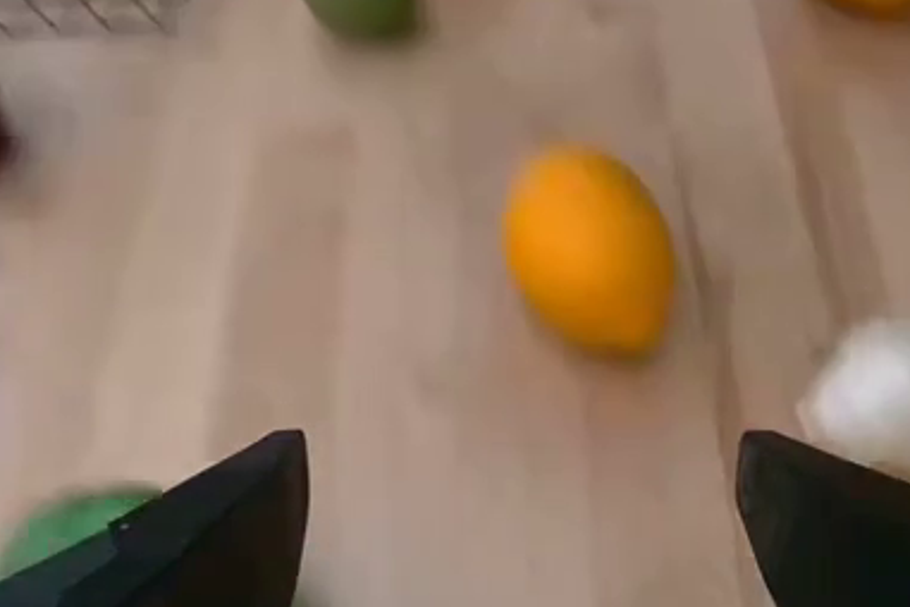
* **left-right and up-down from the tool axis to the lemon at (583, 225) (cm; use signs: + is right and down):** (3.2, -0.5)
